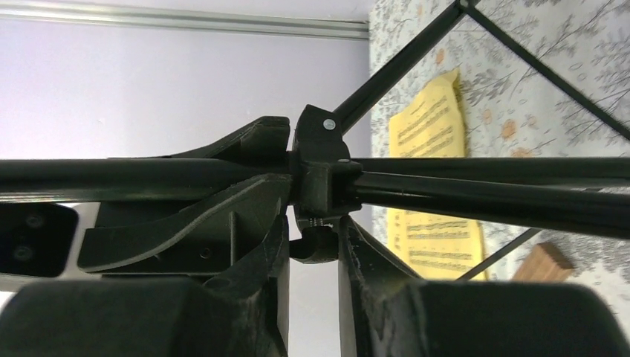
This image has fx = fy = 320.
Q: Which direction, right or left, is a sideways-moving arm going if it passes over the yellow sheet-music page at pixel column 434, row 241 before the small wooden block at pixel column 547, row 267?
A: right
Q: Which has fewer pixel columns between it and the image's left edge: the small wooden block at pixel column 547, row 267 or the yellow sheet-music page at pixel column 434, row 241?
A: the yellow sheet-music page
